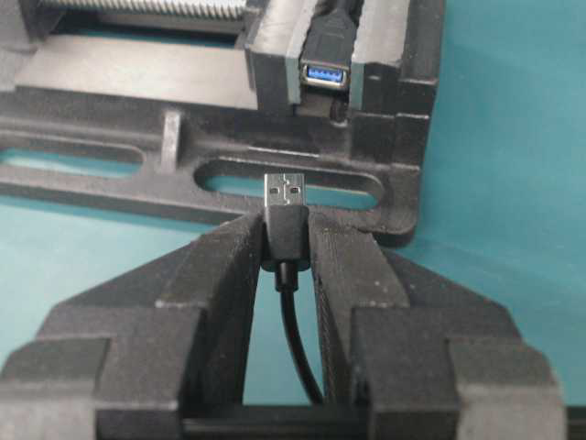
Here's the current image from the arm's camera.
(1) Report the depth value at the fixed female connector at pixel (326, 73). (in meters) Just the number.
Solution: 0.229
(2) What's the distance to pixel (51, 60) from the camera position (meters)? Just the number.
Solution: 0.287
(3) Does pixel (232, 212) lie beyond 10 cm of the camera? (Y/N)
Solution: Y.
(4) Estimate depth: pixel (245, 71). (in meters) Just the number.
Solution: 0.273
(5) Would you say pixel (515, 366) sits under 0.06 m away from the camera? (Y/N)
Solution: N.
